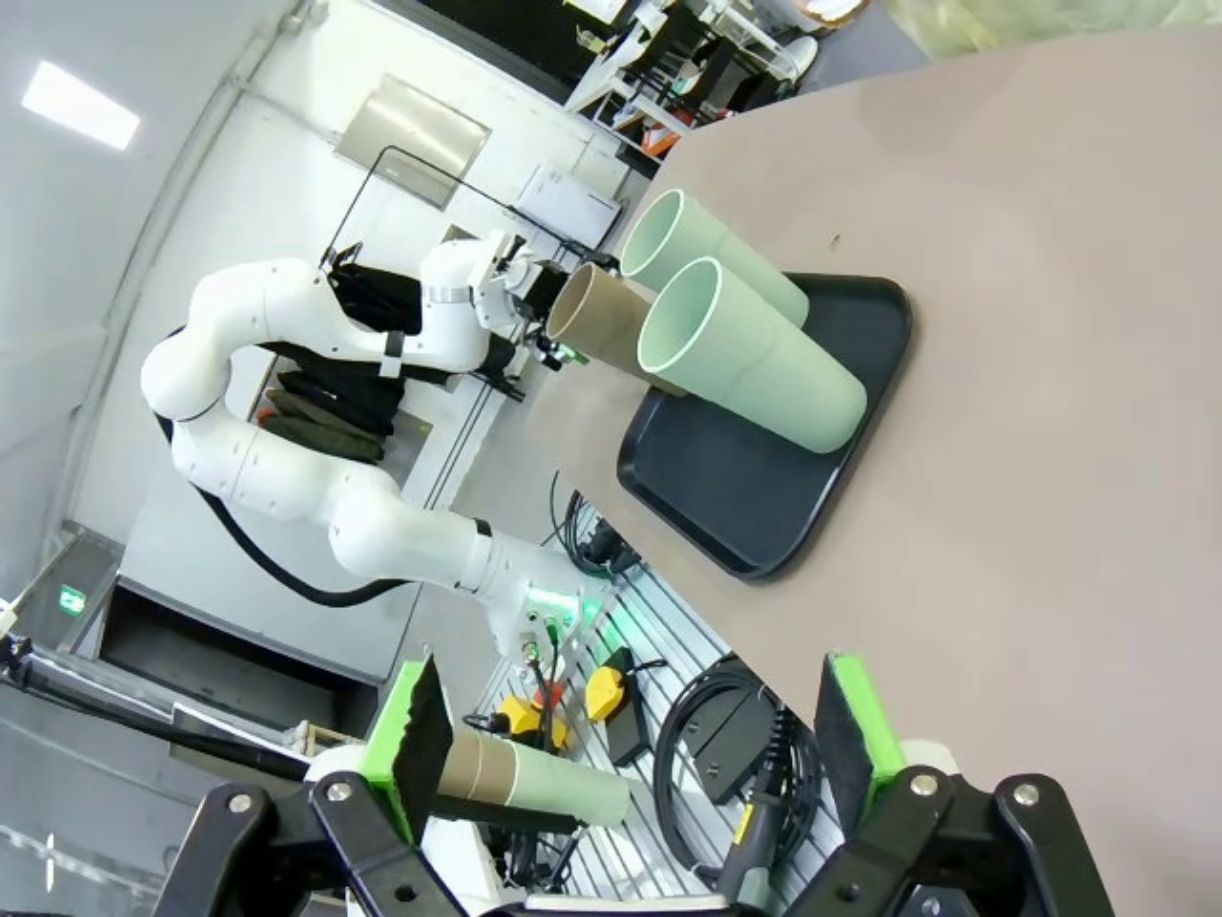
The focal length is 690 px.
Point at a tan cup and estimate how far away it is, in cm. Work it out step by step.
Location: (596, 319)
Edges: (610, 363), (643, 298)
Size in the image = √((643 - 610)² + (363 - 298)²) = 73 px
Physical size ≈ 7.1 cm
Depth = focal length × physical size / size in the image = 690 × 7.1 / 73 = 67.1 cm
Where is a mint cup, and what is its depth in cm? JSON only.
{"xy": [715, 339], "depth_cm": 41.8}
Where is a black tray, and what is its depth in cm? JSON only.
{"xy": [732, 486], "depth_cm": 59.8}
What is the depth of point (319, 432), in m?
3.727
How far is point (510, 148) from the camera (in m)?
3.995
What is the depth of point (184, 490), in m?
3.805
